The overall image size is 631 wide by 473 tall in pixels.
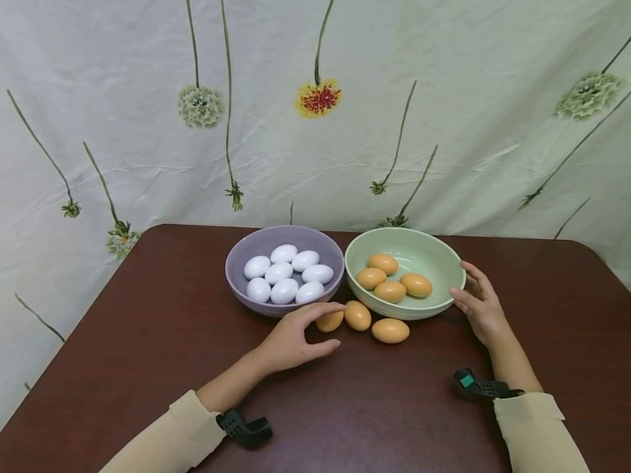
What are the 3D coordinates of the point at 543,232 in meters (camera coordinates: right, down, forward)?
(0.506, -0.010, 0.712)

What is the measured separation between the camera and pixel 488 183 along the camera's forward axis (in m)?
0.62

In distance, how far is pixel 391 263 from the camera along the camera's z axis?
616 millimetres

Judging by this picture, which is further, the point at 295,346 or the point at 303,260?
the point at 303,260

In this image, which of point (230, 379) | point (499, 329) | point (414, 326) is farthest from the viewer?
point (414, 326)

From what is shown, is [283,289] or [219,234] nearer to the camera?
[283,289]

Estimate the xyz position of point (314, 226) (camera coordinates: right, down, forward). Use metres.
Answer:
(-0.002, -0.026, 0.741)

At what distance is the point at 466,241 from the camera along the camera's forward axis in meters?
0.75

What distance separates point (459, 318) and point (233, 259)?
0.42 meters

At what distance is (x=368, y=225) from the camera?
0.74 meters

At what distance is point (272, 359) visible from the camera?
15.88 inches

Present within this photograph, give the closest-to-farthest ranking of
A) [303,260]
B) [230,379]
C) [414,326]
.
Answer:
[230,379], [414,326], [303,260]

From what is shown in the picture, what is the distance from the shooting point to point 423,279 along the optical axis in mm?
583

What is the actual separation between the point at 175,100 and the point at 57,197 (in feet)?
0.92

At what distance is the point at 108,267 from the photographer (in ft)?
2.20

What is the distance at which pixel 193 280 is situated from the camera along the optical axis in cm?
63.9

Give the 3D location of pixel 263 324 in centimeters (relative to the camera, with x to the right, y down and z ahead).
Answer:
(-9.2, 17.4, 56.0)

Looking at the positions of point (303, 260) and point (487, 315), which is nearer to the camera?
point (487, 315)

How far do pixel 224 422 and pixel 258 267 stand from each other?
0.920 ft

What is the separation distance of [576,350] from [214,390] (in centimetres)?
68.9

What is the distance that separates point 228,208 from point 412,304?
0.44m

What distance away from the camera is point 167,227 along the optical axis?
748 mm

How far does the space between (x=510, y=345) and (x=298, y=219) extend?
466 millimetres
